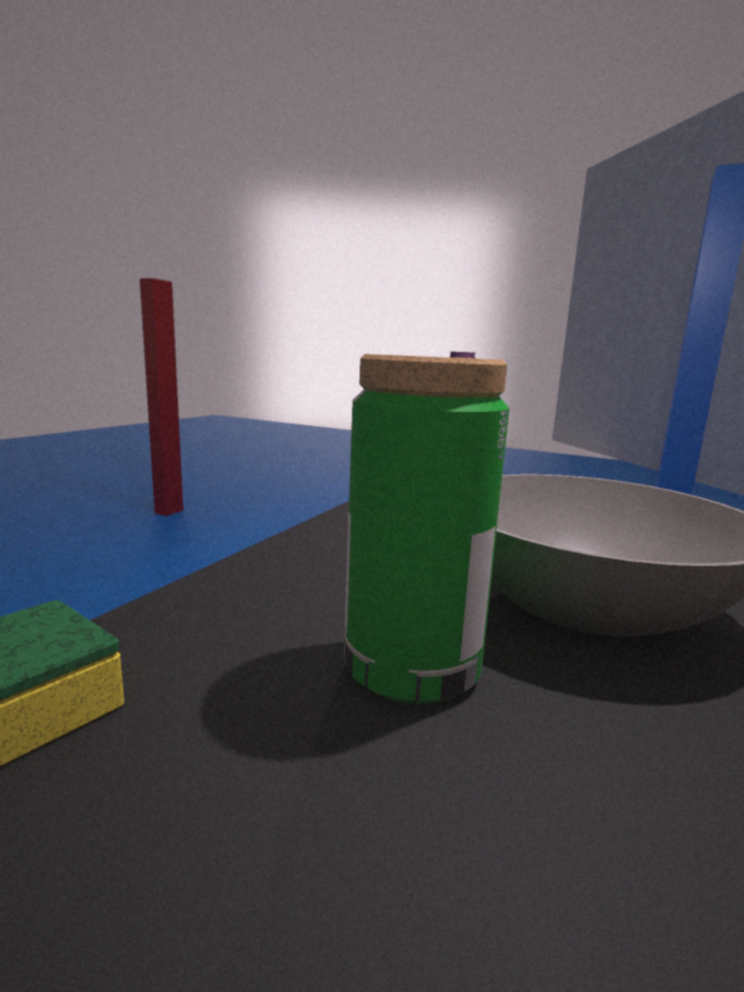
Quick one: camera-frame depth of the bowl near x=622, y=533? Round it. Estimated at 41 cm.
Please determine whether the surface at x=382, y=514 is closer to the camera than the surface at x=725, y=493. Yes
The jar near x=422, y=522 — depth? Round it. The jar near x=422, y=522 sits about 22 cm away.
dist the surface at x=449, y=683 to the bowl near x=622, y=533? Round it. My estimate is 24 cm.
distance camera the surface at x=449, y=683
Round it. It's 24 cm away.
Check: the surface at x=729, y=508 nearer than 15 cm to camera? No
